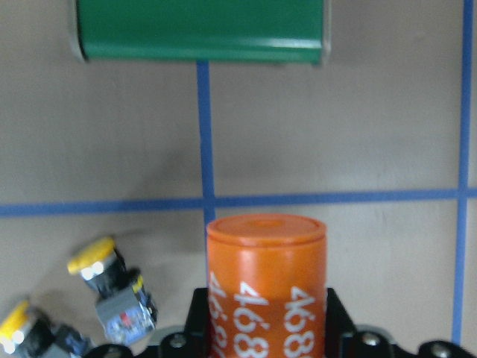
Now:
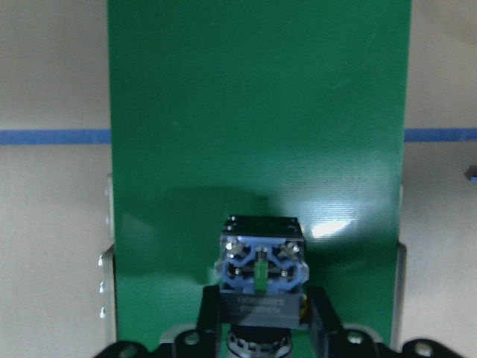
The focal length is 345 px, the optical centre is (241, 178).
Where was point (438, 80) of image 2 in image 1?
out of view
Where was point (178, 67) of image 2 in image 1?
out of view
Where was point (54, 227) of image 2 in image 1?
out of view
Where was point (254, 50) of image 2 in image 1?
out of view
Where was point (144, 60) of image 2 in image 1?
out of view
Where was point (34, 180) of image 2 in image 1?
out of view
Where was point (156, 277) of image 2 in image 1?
out of view
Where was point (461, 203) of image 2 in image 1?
out of view
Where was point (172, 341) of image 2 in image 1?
on the gripper
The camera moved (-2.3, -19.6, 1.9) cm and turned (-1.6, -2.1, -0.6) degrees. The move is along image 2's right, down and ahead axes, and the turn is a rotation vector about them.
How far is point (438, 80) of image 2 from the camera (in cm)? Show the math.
In image 1: out of view, so can't triangulate
Depth by eye ≈ 25.4 cm
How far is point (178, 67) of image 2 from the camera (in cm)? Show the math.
In image 1: out of view, so can't triangulate
Depth by eye ≈ 16.4 cm
